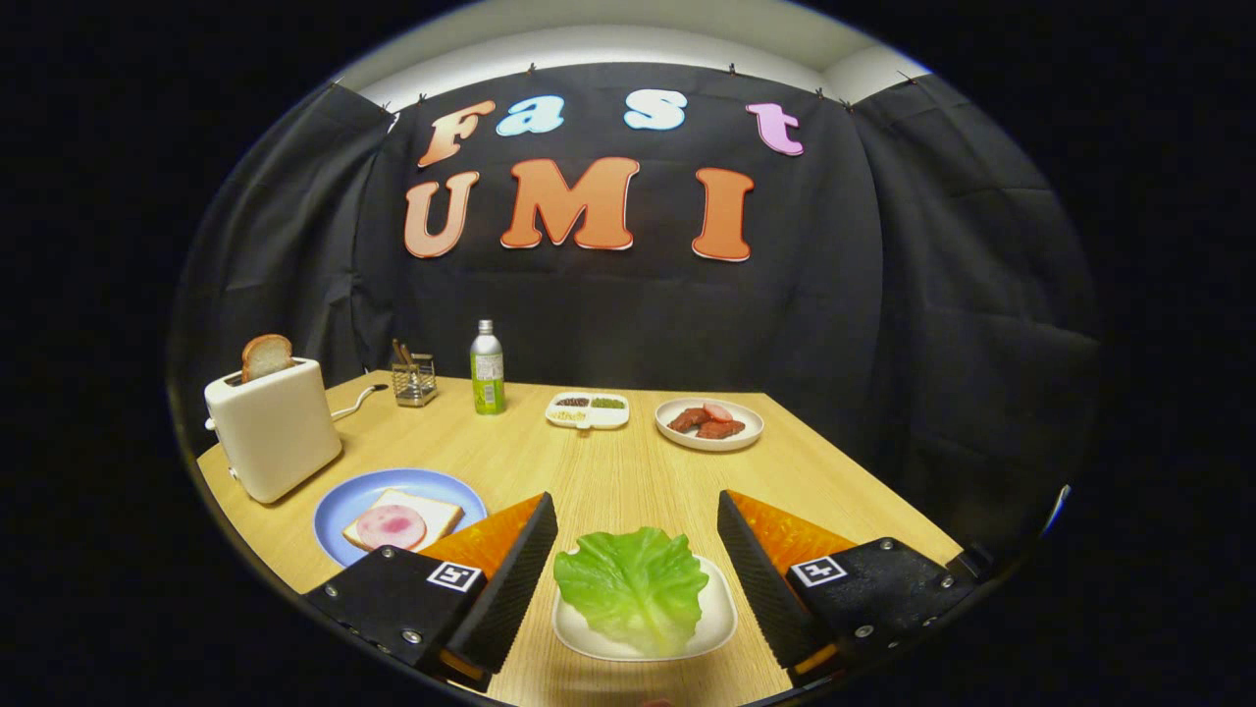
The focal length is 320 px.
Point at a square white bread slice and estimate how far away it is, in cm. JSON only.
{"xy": [443, 514], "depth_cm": 25.0}
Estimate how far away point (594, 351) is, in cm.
85.9
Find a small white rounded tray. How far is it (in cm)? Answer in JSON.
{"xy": [712, 445], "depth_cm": 48.5}
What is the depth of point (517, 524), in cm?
10.6
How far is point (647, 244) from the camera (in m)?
0.77
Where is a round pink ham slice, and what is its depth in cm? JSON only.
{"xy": [390, 523], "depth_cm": 20.5}
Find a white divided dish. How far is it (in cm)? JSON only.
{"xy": [569, 415], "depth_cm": 58.4}
